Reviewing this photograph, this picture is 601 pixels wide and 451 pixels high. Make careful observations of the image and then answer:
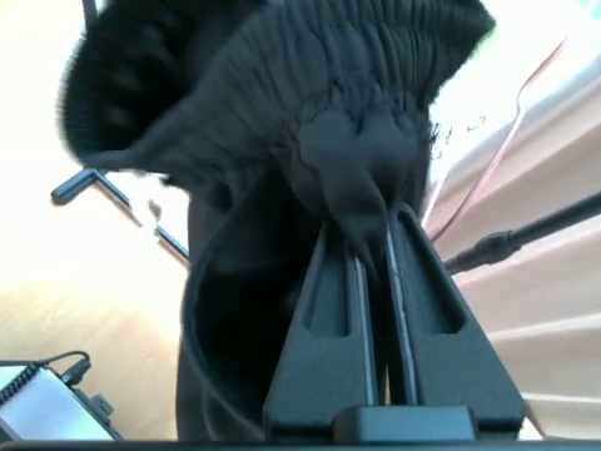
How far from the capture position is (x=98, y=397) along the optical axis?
0.97 m

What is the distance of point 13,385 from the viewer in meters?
0.82

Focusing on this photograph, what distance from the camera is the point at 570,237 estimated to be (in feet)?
2.22

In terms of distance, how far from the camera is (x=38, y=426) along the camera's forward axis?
794 millimetres

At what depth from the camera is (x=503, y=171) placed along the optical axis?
2.182 feet

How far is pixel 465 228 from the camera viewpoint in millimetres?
811

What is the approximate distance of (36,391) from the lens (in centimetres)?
83.0

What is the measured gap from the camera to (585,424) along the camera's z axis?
0.87 meters
